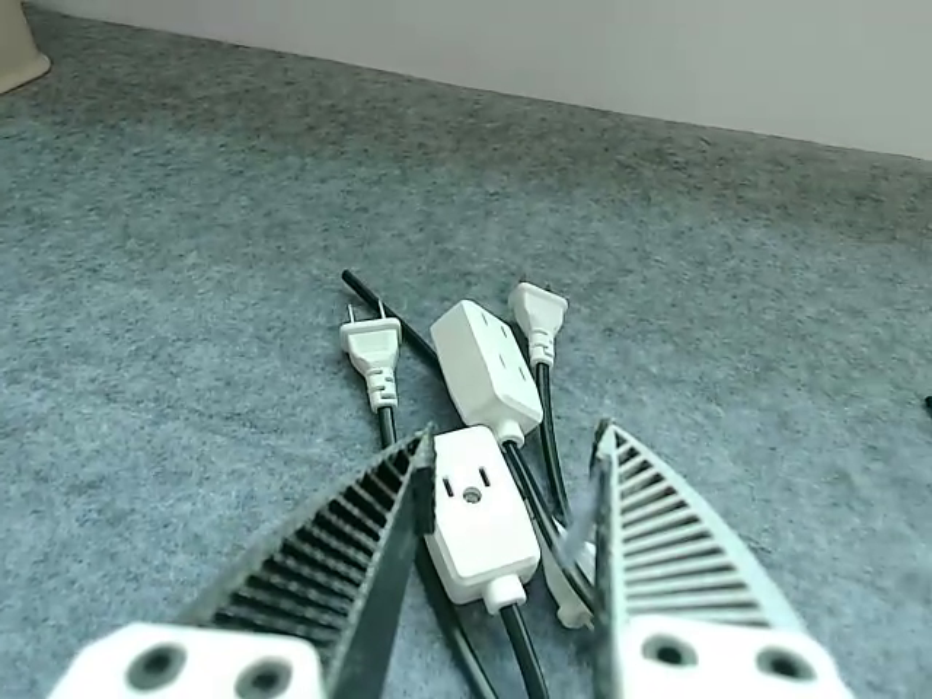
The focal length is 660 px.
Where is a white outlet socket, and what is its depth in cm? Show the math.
Pixel: (475, 513)
Endpoints: (440, 436), (496, 578)
Size in the image = √((496 − 440)² + (578 − 436)²) = 153 px
Real size ≈ 4.5 cm
Distance = focal length × real size / size in the image = 660 × 4.5 / 153 = 19.4 cm
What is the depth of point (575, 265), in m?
0.300
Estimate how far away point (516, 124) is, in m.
0.384
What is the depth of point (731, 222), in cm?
33.6
